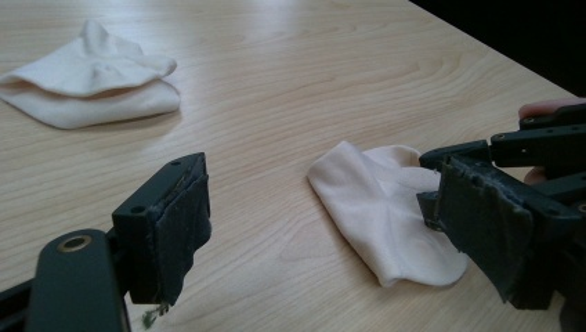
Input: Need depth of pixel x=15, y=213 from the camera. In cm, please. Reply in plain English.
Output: The depth is 14.0 cm.
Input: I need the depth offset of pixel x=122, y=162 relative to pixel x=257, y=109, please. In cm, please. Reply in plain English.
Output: Just about -6.0 cm.
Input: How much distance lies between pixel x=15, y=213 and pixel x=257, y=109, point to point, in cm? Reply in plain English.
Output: 15.3 cm or so.
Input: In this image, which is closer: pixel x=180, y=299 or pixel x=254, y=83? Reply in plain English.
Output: pixel x=180, y=299
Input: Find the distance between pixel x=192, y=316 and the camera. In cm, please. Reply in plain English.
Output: 12.8 cm from the camera.
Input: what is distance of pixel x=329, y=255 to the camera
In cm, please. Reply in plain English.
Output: About 16.2 cm from the camera.
